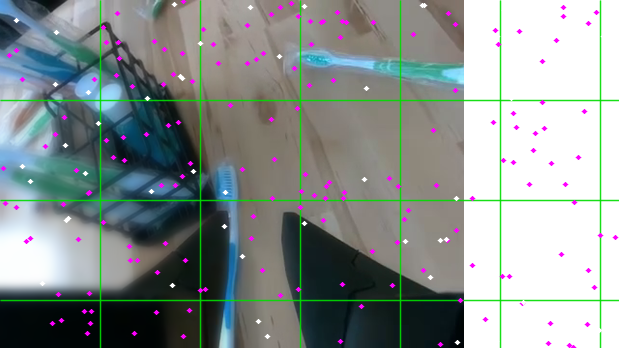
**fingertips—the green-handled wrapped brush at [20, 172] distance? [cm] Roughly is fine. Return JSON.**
{"result_cm": 15}

